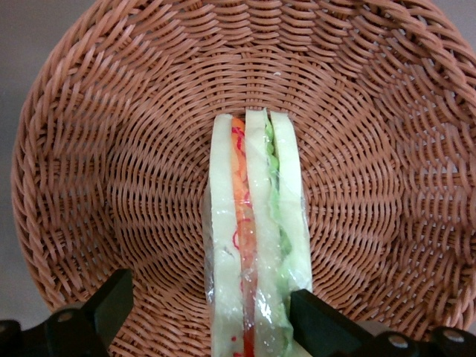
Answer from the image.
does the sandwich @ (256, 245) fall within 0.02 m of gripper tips No.
